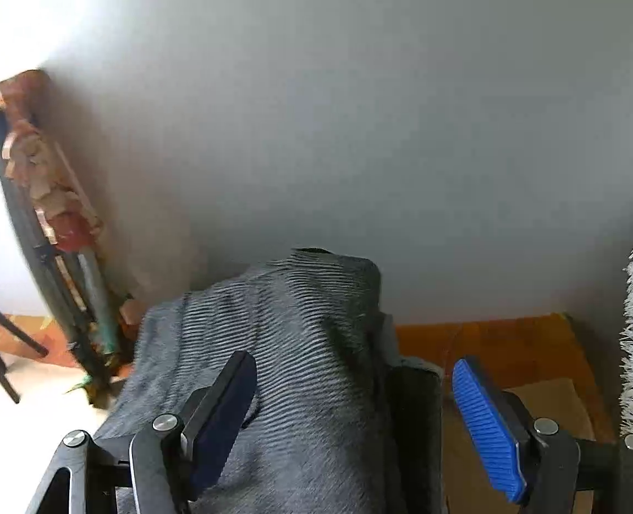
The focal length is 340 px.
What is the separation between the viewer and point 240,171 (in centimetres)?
21.8

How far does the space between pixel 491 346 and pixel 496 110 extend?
229 millimetres

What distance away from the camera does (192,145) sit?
209 mm

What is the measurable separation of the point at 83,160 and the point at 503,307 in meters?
0.388

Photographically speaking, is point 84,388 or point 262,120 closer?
point 262,120

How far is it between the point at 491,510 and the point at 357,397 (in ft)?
0.588

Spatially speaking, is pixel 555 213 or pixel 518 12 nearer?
pixel 518 12

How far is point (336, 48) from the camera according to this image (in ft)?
0.533

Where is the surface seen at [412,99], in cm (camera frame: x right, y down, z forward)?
(5.3, -9.2, 17.4)

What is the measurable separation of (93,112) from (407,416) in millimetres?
281

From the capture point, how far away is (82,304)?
253mm

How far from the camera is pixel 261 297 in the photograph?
19.4 centimetres

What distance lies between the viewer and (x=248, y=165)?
0.704 ft

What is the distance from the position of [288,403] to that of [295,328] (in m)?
0.037

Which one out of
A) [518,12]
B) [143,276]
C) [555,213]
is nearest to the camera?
[518,12]

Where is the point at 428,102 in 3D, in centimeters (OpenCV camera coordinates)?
(6.3, -9.0, 17.4)

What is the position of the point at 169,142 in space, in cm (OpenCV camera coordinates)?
(-10.3, -7.8, 20.9)

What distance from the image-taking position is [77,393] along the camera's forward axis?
287mm

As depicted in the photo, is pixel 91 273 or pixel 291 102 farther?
pixel 91 273

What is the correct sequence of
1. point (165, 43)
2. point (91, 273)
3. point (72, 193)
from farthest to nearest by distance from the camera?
point (91, 273) > point (72, 193) > point (165, 43)

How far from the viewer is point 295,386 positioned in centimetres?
14.4

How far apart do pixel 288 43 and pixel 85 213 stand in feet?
0.701

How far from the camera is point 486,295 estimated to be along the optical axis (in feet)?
0.871
